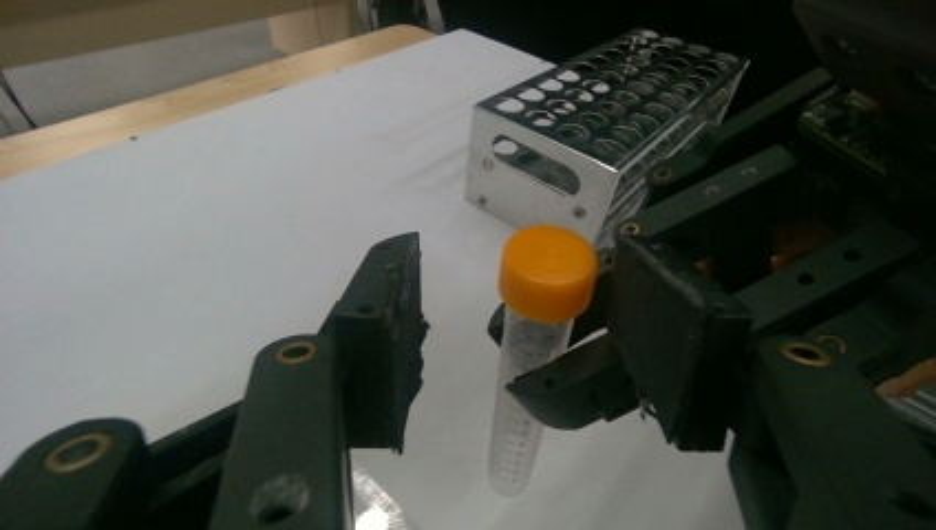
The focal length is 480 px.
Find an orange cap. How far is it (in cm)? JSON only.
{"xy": [548, 259], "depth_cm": 10.5}
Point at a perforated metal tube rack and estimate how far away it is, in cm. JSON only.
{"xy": [572, 131], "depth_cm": 28.8}
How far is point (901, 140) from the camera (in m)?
0.11
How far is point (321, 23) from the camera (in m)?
1.67
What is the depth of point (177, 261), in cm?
28.5
